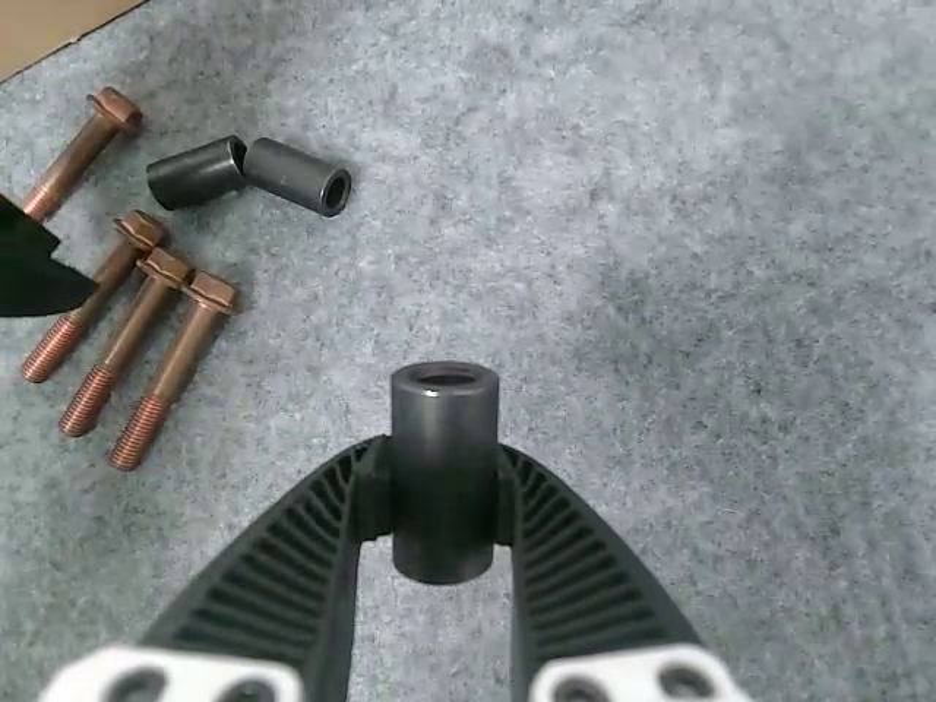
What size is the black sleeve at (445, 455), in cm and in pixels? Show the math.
Actual size ≈ 4.1 cm
Edge pixels: (445, 361), (445, 584)
Apparent size = 584 − 361 = 223 px
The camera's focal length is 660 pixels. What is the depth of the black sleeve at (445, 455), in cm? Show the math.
Depth = focal length × actual size / apparent size = 660 × 4.1 / 223 = 12.1 cm
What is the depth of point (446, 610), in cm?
20.7
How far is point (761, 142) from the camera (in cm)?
21.6
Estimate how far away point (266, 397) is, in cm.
23.0
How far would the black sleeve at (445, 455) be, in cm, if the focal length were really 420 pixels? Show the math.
Depth = focal length × actual size / apparent size = 420 × 4.1 / 223 = 7.7 cm
